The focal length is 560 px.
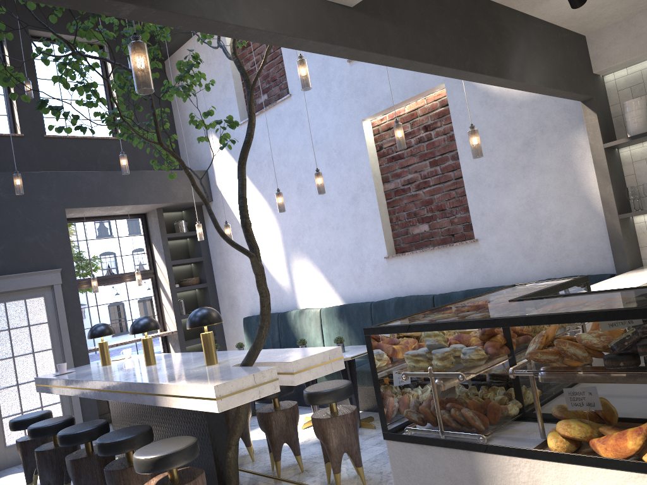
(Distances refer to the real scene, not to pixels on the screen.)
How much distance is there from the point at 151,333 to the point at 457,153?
5.48 meters

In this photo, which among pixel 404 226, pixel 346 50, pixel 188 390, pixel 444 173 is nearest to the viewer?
pixel 346 50

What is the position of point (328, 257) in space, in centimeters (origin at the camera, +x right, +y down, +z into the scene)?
(6, 13, 706)

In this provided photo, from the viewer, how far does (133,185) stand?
8018 millimetres

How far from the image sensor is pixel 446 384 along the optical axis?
1987 mm

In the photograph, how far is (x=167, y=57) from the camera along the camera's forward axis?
9.40m

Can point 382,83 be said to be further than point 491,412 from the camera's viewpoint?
Yes

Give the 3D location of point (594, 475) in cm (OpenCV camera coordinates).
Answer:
(79, 66, 163)

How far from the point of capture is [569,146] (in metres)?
4.74

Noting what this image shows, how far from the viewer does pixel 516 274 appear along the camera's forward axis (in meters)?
5.21

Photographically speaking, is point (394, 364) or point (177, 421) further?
point (177, 421)

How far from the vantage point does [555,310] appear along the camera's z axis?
178 cm

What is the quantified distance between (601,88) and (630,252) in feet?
4.31

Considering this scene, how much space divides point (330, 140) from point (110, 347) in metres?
4.17

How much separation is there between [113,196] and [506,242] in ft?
17.5

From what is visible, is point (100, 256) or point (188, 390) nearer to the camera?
point (188, 390)

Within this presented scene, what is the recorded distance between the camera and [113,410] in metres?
5.29

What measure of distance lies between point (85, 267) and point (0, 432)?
2.51 metres

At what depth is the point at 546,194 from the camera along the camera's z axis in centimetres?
493

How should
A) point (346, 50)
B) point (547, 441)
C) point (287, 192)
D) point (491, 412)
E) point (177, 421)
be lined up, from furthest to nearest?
point (287, 192)
point (177, 421)
point (346, 50)
point (491, 412)
point (547, 441)

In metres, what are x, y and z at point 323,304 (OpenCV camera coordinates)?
(0.00, 0.73, 7.21)

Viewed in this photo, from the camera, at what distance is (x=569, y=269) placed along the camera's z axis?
4.85 metres

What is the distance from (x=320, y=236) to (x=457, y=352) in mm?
5237
